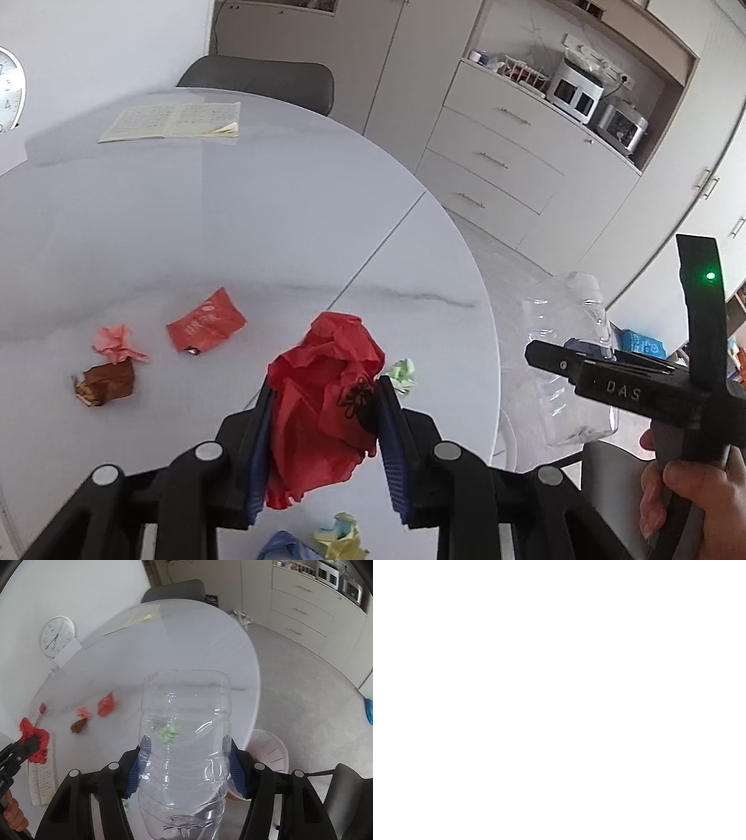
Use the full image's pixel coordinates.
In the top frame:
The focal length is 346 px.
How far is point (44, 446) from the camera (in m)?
0.220
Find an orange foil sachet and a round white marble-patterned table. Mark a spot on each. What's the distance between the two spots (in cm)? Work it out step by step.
Orange foil sachet: pixel (205, 327), depth ≈ 32.3 cm
Round white marble-patterned table: pixel (163, 232), depth ≈ 41.4 cm
Offset in the image plane ≈ 15.4 cm
Depth offset = 41.4 - 32.3 = 9.1 cm
Distance = √(offset in the image plane² + depth offset²) = √(15.4² + 9.1²) = 17.9 cm
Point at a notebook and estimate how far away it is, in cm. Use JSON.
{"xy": [173, 123], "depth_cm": 62.2}
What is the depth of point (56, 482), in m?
0.205
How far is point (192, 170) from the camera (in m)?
0.516
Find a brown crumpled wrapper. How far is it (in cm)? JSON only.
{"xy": [105, 383], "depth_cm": 26.2}
